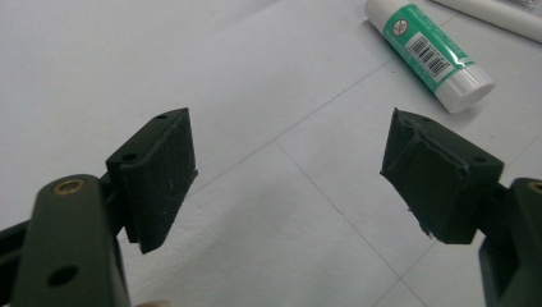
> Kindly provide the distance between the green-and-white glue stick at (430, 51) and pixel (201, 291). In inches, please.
Close to 6.9in.
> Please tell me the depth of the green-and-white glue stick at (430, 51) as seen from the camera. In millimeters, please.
Close to 160mm.
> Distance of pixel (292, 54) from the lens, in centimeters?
The depth is 19.1cm.
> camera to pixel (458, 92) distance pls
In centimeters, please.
15.0cm from the camera.
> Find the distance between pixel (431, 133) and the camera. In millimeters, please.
About 85mm from the camera.
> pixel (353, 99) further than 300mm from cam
no
